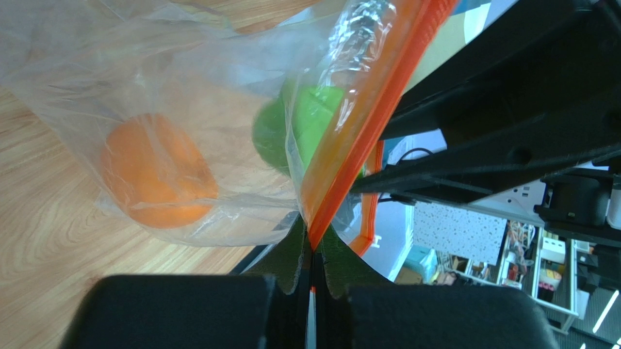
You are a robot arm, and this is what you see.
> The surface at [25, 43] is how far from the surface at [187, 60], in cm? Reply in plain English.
Best guess: 11.8 cm.
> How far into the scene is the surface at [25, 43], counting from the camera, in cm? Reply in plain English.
Roughly 20.9 cm from the viewpoint.
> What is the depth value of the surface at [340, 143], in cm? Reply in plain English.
Estimated at 10.8 cm.
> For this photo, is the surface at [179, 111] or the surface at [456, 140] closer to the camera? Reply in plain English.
The surface at [456, 140], by the look of it.
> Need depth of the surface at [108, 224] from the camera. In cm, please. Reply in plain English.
Close to 27.5 cm.
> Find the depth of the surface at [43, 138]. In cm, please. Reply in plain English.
The camera is 22.5 cm from the surface at [43, 138].
